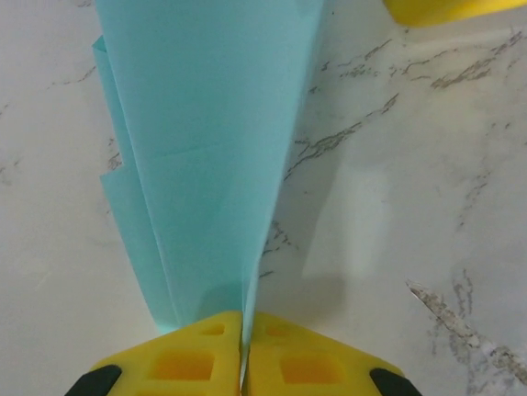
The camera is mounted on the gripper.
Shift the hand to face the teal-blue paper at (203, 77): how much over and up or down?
Move the gripper 1.3 cm left and 5.7 cm up.
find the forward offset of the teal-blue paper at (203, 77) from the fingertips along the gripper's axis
4.3 cm ahead.
